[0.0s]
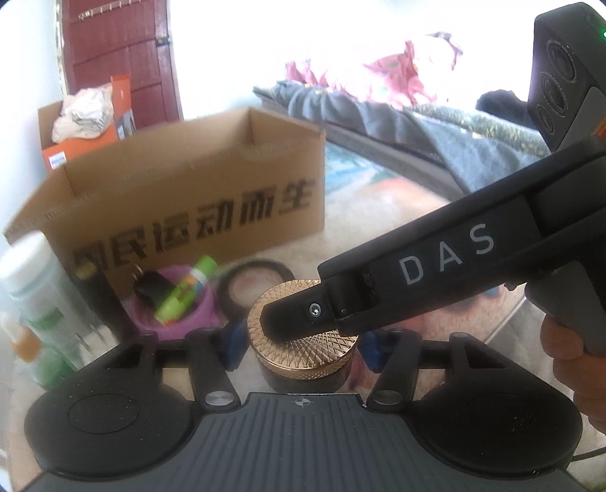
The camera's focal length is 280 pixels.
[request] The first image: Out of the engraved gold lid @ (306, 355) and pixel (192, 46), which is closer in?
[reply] I'd say the engraved gold lid @ (306, 355).
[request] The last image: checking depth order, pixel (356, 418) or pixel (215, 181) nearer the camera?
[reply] I'd say pixel (356, 418).
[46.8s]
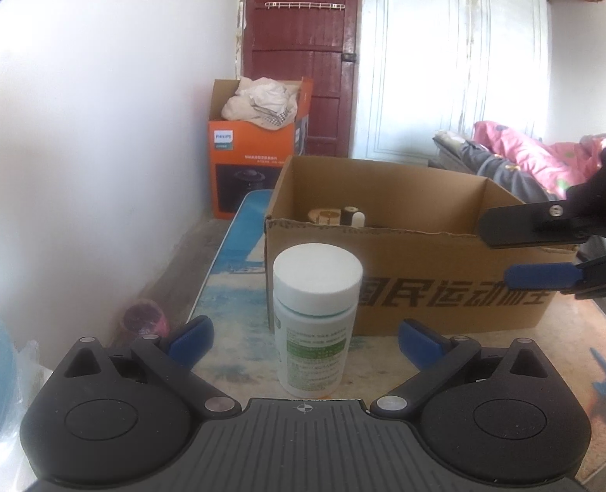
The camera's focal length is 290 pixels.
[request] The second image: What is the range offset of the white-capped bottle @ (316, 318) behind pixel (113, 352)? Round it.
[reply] Just about 7 centimeters.
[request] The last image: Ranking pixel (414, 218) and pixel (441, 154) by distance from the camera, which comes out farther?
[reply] pixel (441, 154)
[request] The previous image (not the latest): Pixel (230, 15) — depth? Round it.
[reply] The depth is 141 centimeters.
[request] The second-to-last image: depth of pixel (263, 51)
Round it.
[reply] Roughly 167 centimeters.
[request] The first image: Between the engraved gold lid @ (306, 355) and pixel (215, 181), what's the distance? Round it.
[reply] About 16 centimeters, straight-line.
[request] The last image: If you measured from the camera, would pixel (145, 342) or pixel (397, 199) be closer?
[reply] Pixel (145, 342), by the look of it.
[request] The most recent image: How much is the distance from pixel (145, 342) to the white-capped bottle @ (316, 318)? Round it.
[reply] About 9 centimeters.
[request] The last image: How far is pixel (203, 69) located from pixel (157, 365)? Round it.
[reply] Looks like 156 centimeters.
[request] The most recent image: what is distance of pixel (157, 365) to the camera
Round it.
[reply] Estimated at 7 centimeters.
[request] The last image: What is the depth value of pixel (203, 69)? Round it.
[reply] It's roughly 123 centimeters from the lens.
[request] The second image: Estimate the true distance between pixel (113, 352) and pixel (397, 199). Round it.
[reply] 39 centimeters or so.
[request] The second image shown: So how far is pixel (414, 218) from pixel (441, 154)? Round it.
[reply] Somewhere around 108 centimeters.
